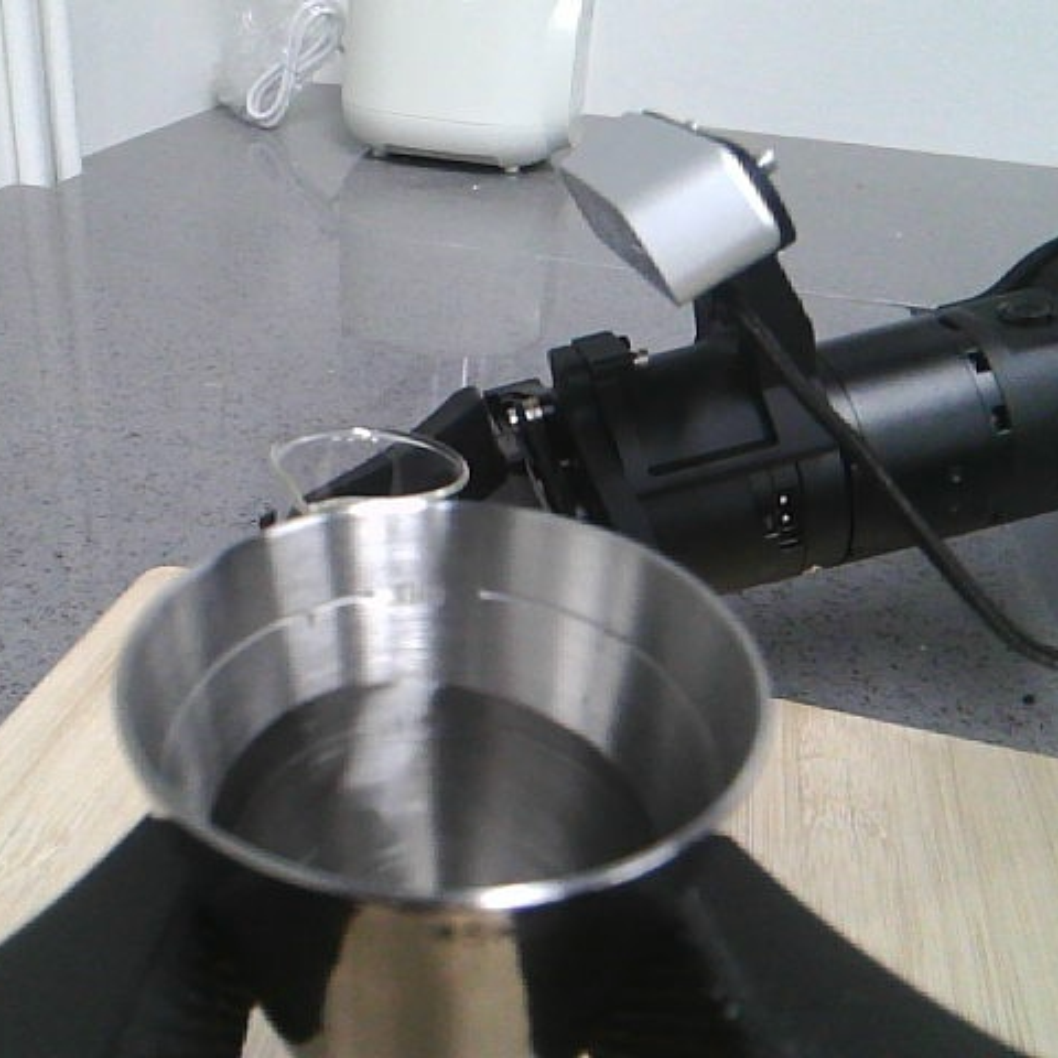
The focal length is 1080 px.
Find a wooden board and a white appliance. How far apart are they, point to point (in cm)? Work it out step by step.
Wooden board: at (968, 860), depth ≈ 26.2 cm
White appliance: at (450, 78), depth ≈ 90.4 cm
Difference across the image ≈ 44.0 cm
Depth difference = 90.4 - 26.2 = 64.2 cm
Total distance = √(difference across the image² + depth difference²) = √(44.0² + 64.2²) = 77.8 cm
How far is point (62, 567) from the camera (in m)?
0.371
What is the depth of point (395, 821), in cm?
10.5
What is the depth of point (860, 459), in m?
0.249
